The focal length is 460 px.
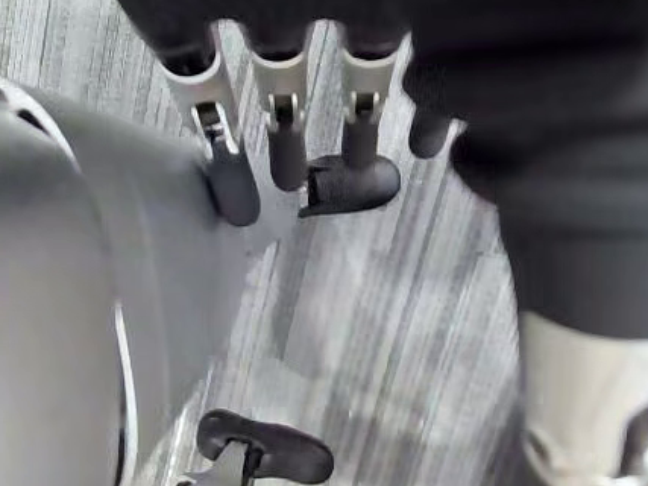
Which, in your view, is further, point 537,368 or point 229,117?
point 229,117

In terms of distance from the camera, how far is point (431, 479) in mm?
651

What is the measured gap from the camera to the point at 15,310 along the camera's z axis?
0.078m

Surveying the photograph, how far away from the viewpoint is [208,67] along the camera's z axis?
0.374ft

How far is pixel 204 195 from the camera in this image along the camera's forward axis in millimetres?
161

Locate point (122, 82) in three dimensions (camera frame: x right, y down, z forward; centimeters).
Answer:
(-26.6, -21.1, 60.3)

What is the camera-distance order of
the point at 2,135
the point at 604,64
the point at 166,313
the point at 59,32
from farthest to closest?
the point at 59,32 → the point at 166,313 → the point at 2,135 → the point at 604,64

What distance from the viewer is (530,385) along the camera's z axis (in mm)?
100

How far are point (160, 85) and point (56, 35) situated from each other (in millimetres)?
142

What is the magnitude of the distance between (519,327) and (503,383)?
23.27 inches

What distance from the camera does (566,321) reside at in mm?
79

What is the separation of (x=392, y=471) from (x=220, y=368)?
28.5 centimetres

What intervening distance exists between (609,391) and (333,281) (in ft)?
1.742

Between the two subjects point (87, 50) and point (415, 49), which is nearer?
point (415, 49)

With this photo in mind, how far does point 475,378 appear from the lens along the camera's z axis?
2.057 feet

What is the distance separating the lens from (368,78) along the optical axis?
13.2 cm

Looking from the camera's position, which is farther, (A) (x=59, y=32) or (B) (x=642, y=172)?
(A) (x=59, y=32)

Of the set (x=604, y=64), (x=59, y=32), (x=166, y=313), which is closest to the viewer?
(x=604, y=64)

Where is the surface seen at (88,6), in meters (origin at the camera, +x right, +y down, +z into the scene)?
(-0.294, -0.295, 0.573)

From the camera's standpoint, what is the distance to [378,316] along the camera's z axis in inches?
24.41

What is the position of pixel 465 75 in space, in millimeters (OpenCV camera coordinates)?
(19, -23, 65)
